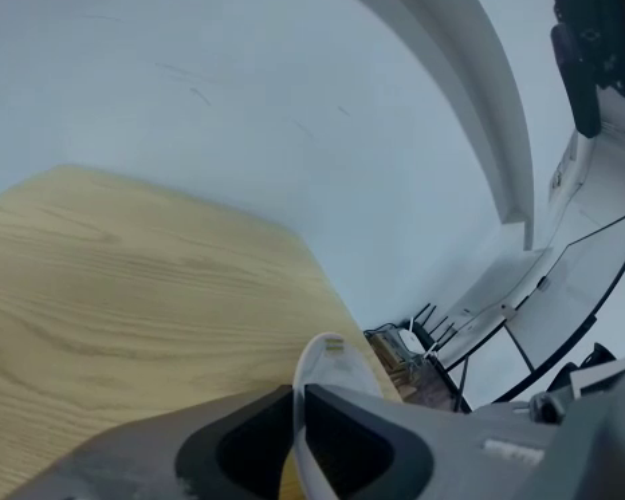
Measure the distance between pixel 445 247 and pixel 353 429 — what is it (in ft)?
3.218

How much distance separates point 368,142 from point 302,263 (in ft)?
1.152

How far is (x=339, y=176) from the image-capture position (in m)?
0.512

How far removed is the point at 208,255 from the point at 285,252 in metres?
0.161

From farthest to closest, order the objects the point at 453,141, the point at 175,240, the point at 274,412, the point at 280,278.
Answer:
the point at 453,141 > the point at 280,278 > the point at 175,240 > the point at 274,412

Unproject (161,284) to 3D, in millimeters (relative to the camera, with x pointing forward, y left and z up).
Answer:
(169, 151, -31)

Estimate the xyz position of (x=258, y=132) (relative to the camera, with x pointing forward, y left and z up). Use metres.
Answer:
(0.392, 0.107, 0.249)

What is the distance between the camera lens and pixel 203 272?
0.219 metres

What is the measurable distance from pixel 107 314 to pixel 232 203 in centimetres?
37.4

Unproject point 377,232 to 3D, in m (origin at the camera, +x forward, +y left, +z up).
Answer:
(0.659, -0.212, 0.059)

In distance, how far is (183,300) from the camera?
0.555 ft

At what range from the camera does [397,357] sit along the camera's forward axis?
2.927 ft

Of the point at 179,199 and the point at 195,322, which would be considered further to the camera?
the point at 179,199

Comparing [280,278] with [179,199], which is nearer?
[280,278]

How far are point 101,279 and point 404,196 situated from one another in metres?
0.711

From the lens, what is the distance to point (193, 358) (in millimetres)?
129

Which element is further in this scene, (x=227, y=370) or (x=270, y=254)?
(x=270, y=254)

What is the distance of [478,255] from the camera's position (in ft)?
3.315

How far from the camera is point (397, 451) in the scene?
39 mm

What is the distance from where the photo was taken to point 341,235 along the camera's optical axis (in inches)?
24.17

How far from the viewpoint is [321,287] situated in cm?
34.7

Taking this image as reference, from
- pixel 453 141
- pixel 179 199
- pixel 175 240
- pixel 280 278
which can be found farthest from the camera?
pixel 453 141

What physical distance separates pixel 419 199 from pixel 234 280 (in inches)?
25.22
